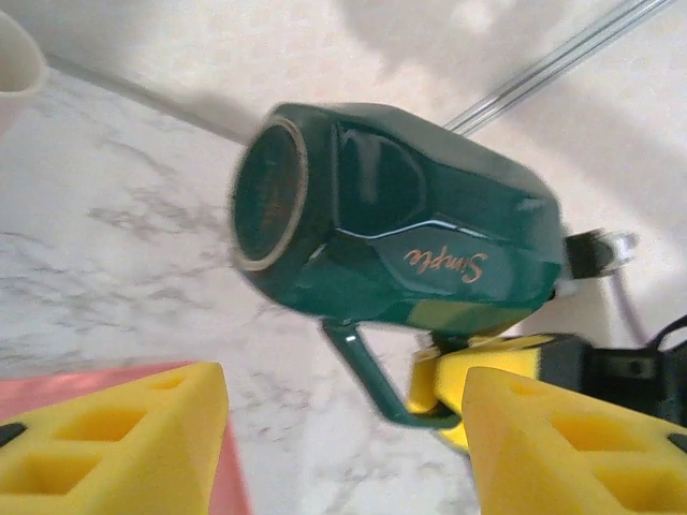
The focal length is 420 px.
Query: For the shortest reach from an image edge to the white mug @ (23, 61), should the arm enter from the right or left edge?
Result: left
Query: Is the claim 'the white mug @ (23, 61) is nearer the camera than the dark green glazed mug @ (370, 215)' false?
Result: yes
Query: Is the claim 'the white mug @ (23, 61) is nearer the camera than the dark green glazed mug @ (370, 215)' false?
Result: yes
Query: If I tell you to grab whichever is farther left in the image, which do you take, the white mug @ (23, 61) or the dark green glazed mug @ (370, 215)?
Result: the white mug
